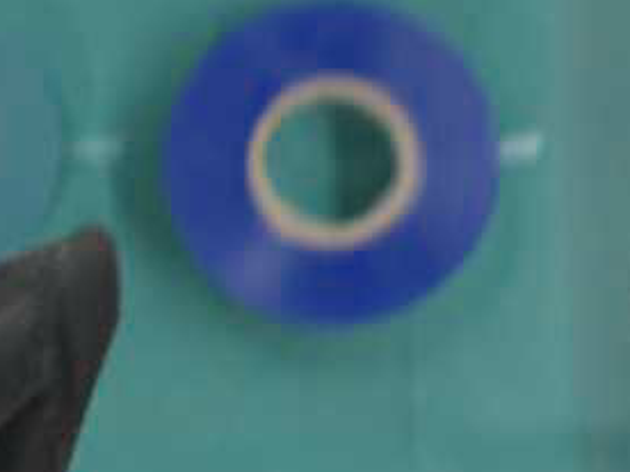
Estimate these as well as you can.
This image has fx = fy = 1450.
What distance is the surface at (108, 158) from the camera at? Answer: 341 mm.
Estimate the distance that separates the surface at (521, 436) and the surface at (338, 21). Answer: 112 mm.
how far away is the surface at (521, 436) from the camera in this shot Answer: 356 mm.
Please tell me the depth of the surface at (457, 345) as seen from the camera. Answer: 351 mm.
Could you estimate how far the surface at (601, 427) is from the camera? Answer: 358 mm.
